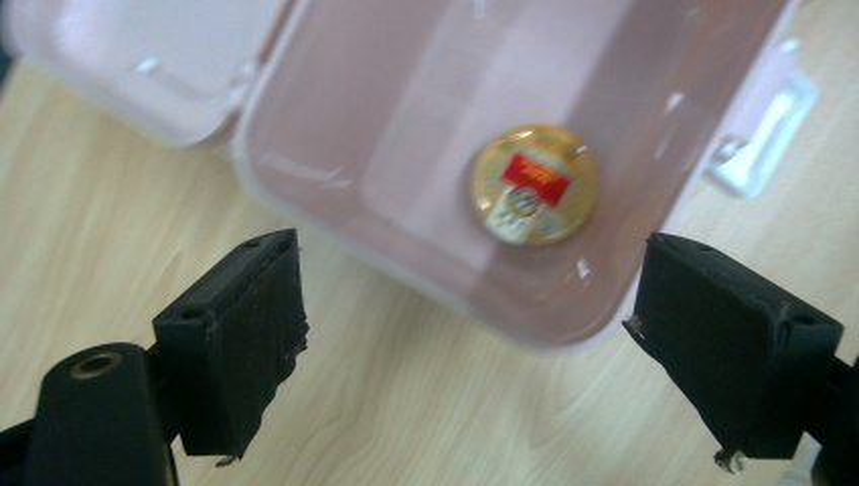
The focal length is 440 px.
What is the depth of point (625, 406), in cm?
26.9
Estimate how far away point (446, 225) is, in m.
0.282
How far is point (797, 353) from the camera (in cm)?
6.4
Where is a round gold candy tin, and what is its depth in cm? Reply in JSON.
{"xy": [535, 167], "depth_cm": 26.7}
